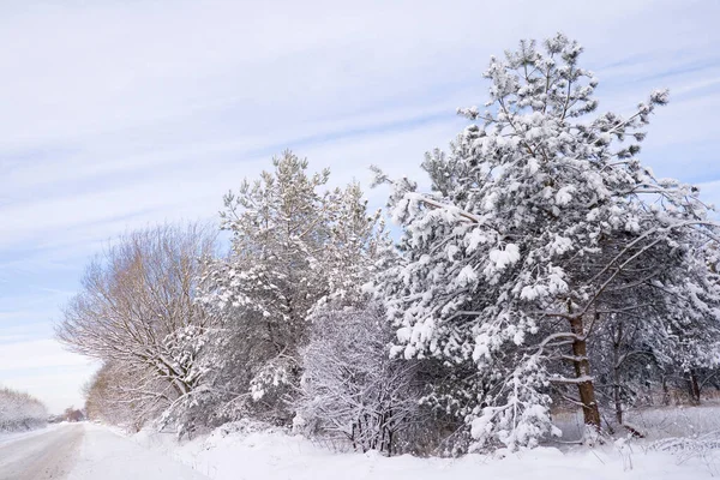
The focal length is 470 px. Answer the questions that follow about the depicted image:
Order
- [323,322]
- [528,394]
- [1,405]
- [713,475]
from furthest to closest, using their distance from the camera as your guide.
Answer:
[1,405] > [323,322] > [528,394] > [713,475]

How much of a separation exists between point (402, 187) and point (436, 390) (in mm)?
4818

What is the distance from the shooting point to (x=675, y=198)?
910 centimetres

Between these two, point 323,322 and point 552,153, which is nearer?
point 552,153

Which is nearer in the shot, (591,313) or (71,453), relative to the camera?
(591,313)

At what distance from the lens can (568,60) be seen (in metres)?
10.4

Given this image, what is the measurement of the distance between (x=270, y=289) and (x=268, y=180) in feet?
18.3

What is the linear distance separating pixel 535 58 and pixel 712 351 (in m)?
7.80

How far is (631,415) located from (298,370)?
11.5m

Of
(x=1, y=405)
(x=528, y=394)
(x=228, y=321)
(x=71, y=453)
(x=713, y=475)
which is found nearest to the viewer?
(x=713, y=475)

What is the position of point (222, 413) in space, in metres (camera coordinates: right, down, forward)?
(-4.95, 6.25, 17.09)

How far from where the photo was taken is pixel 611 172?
30.7ft

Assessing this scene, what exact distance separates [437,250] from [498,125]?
301cm

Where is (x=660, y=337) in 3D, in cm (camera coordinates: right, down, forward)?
(713, 232, 1126)

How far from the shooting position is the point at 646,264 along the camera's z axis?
32.1 feet

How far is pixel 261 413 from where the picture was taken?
1731 cm

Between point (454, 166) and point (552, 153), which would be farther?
point (454, 166)

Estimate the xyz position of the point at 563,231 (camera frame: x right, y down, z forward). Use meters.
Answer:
(3.83, -0.17, 8.94)

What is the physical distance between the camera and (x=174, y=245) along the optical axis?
2402cm

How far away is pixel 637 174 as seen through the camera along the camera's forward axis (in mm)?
9758

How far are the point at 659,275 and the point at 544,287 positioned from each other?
330 centimetres

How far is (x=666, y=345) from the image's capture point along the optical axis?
1134 cm

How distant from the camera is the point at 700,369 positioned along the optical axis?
22844 millimetres
